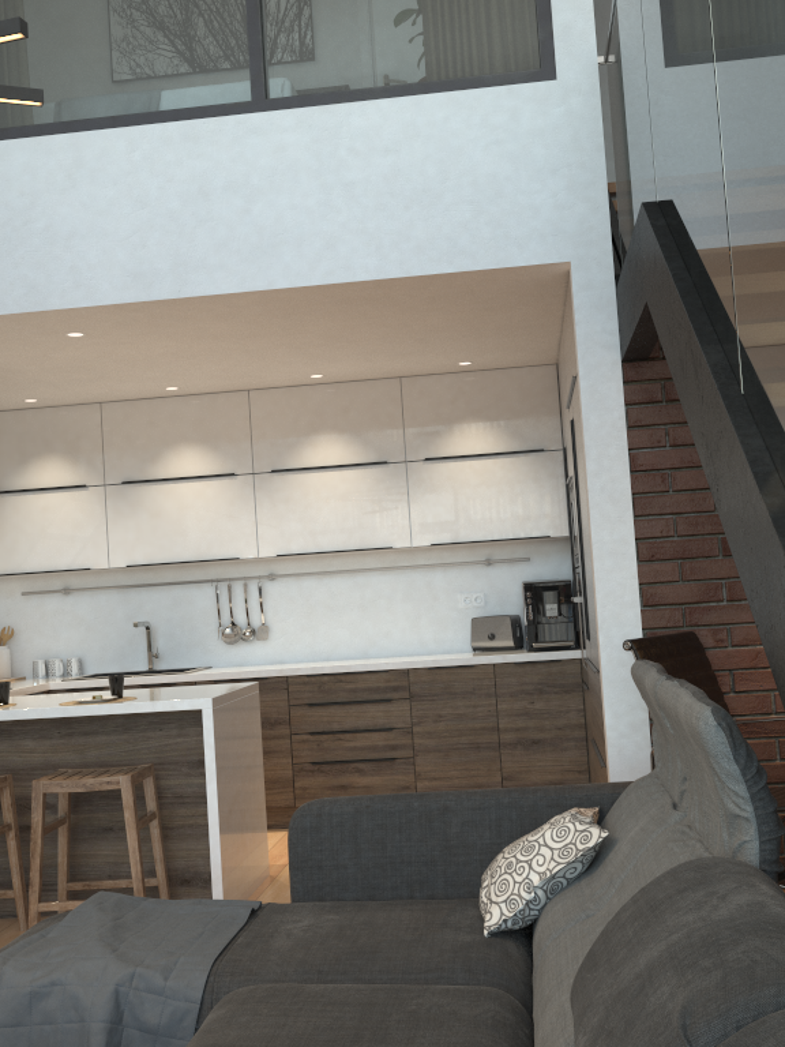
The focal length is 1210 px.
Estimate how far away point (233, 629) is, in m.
6.98
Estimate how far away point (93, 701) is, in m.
4.82
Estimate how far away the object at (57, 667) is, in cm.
708.1
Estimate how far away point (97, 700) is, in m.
4.77
